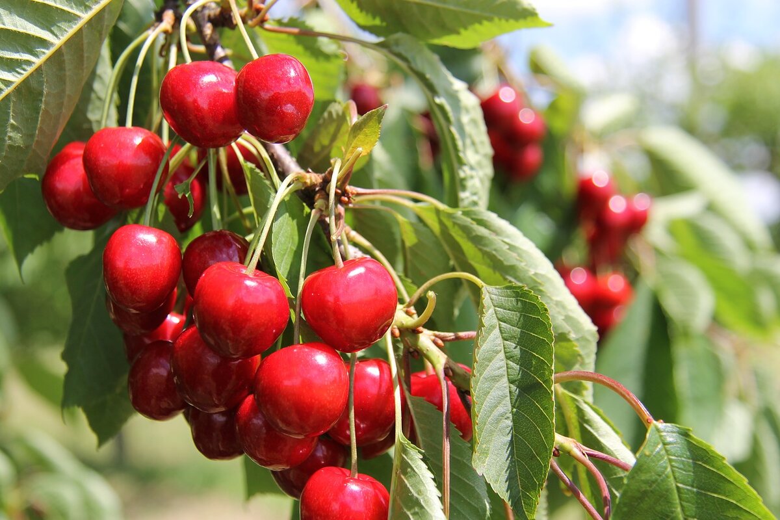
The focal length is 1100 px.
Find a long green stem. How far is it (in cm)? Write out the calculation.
Location: (138, 69)
Edge pixels: (125, 125), (161, 22)
Size in pixels = sqrt((161 - 125)^2 + (125 - 22)^2) = 109 px
Physical size: about 3.2 cm
Distance from the camera = focal length * physical size / size in pixels = 1100 * 3.2 / 109 = 32.3 cm
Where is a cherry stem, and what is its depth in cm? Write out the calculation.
Location: (301, 270)
Edge pixels: (292, 340), (316, 207)
Size in pixels = sqrt((316 - 292)^2 + (340 - 207)^2) = 135 px
Physical size: about 3.5 cm
Distance from the camera = focal length * physical size / size in pixels = 1100 * 3.5 / 135 = 28.5 cm
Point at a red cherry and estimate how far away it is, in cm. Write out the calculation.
Location: (350, 303)
Edge pixels: (305, 320), (394, 286)
Size in pixels = sqrt((394 - 305)^2 + (320 - 286)^2) = 95 px
Physical size: about 2.3 cm
Distance from the camera = focal length * physical size / size in pixels = 1100 * 2.3 / 95 = 26.6 cm
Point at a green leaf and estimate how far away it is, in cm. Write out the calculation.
Location: (95, 348)
Edge pixels: (95, 233), (103, 442)
Size in pixels = sqrt((103 - 95)^2 + (442 - 233)^2) = 209 px
Physical size: about 6.6 cm
Distance from the camera = focal length * physical size / size in pixels = 1100 * 6.6 / 209 = 34.7 cm
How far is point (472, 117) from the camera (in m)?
0.383
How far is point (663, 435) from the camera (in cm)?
28.0
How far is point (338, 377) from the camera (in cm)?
27.1
